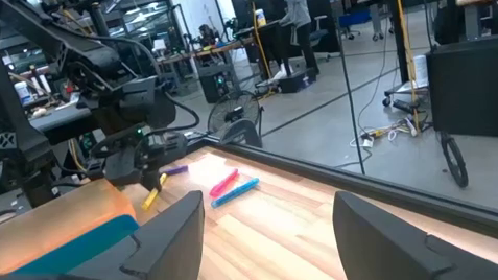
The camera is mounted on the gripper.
[INFO] distance, fingertips to the blue marker at (253, 183) (centimetres): 44.3
